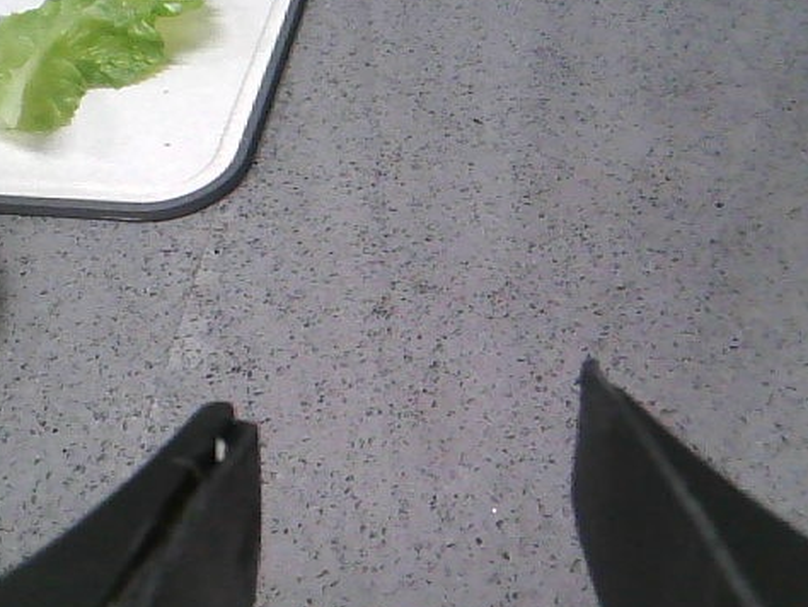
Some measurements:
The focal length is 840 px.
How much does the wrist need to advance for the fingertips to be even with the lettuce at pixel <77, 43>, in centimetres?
36.7 centimetres.
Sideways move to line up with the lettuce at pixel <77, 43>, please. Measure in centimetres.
Left: 17.9 centimetres.
